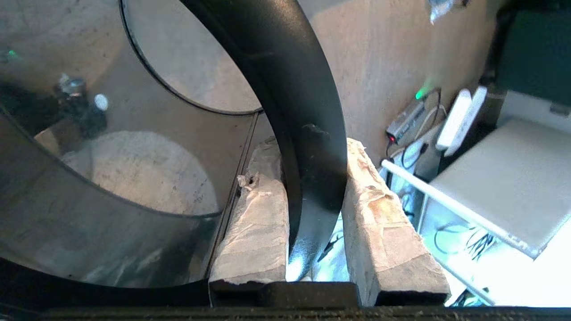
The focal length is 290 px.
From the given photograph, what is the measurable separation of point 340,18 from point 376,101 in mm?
426

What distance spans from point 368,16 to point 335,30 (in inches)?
6.62

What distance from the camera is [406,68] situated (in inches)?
51.30

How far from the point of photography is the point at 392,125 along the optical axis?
1.410 meters

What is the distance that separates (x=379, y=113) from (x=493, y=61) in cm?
90.2

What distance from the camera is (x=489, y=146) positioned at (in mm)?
1719

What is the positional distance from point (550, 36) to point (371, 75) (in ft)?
2.983

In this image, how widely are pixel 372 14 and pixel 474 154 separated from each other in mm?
1111

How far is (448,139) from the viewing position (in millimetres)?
1603

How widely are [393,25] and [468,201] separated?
0.929 m

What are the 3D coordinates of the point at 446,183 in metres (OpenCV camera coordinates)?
(0.867, 0.115, 1.553)

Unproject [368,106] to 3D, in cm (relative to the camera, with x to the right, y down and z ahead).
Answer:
(36.2, -24.8, 127.9)

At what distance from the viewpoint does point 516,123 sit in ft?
6.003

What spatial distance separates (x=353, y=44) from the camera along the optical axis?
110.0 centimetres

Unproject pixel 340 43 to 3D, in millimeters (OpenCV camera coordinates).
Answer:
(196, -437, 1054)

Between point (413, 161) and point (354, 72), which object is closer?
point (354, 72)

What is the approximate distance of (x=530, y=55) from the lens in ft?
4.726

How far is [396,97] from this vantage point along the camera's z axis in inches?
53.59

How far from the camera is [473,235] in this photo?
1.525 meters

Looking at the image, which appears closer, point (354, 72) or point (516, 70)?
point (354, 72)

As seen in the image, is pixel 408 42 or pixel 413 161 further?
pixel 413 161
